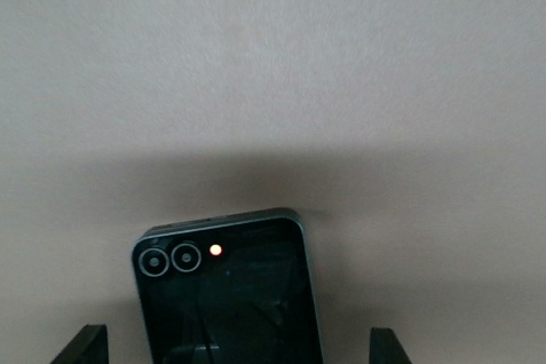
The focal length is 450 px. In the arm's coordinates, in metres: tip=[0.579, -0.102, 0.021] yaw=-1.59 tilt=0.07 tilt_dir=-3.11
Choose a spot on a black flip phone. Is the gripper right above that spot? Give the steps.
Black flip phone: at (224, 285)
Where the gripper would land: (241, 325)
Gap right in the picture ≈ -0.006 m
Gap up in the picture ≈ 0.017 m
Picture right, in the arm's axes = (cos(yaw), sin(yaw)) = (cos(-1.59), sin(-1.59)) = (-0.019, -1.000)
Picture up, in the arm's axes = (-sin(yaw), cos(yaw)) = (1.000, -0.019)
Move = gap right × picture right + gap up × picture up = -0.006 × (-0.019, -1.000) + 0.017 × (1.000, -0.019) = (0.017, 0.006) m
New position = tip + move = (0.579, -0.102) + (0.017, 0.006) = (0.596, -0.096) m
Length of the move = √(0.017² + 0.006²) = 0.018 m
Lined up (within 0.02 m)? 0.018 < 0.02, so yes
